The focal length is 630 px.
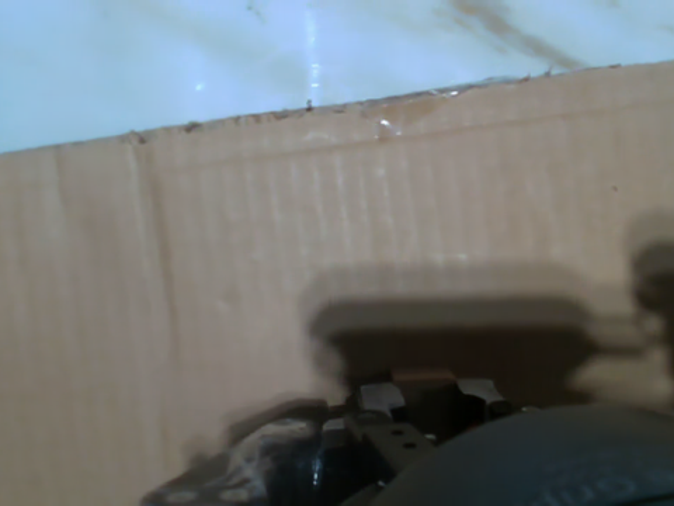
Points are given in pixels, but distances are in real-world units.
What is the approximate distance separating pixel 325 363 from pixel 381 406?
0.252 feet

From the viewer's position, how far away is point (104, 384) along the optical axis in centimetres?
22.2

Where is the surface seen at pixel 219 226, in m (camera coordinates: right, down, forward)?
(-0.042, -0.009, 0.224)

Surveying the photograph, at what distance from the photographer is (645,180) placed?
8.93 inches

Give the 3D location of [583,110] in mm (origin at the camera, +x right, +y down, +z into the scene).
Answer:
(86, -50, 226)

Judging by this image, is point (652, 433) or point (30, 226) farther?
point (30, 226)

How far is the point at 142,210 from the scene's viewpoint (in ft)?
0.730

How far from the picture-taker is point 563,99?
0.226 metres

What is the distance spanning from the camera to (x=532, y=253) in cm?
22.6

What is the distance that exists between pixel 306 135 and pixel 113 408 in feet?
0.388

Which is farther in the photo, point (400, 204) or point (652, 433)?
point (400, 204)

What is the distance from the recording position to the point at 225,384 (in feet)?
0.735

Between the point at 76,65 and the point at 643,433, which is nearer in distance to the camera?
the point at 643,433

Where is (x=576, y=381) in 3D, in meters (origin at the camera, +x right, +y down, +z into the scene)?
(0.084, 0.045, 0.227)

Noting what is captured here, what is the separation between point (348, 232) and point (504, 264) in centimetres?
5.6

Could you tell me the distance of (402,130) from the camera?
225 mm

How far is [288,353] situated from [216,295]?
3.3 centimetres

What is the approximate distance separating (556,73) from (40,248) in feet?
0.628

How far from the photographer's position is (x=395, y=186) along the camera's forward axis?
0.225 m

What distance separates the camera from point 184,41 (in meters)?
0.226

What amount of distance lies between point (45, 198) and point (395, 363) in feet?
0.447
